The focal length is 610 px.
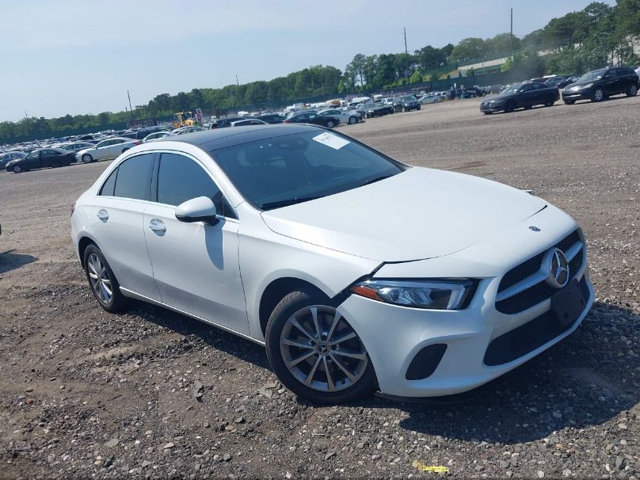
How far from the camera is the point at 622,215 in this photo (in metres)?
7.21

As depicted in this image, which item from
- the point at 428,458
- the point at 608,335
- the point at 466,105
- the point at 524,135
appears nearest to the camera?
the point at 428,458

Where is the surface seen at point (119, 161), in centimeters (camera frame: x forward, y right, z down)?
(586, -192, -75)

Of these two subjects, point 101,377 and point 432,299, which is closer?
point 432,299

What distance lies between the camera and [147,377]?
469 cm

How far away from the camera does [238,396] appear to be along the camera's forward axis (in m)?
4.16

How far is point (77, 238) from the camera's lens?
6236 mm

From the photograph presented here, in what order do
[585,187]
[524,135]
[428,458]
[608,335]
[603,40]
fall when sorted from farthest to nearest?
1. [603,40]
2. [524,135]
3. [585,187]
4. [608,335]
5. [428,458]

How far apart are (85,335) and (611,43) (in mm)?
82692

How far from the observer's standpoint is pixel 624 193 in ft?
27.3

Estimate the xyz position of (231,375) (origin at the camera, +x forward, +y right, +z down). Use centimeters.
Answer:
(450, -65, 99)

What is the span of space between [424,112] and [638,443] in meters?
49.3

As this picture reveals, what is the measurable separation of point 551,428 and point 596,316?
5.10ft

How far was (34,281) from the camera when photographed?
7.91 meters

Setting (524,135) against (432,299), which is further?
(524,135)

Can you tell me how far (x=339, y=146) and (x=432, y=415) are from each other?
8.31ft

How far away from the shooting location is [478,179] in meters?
4.87

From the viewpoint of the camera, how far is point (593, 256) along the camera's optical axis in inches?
232

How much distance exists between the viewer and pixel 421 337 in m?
3.26

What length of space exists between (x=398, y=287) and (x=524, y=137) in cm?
1567

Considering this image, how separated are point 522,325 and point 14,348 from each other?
181 inches

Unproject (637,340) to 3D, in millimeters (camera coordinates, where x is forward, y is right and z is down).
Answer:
(4112, 2117, 674)
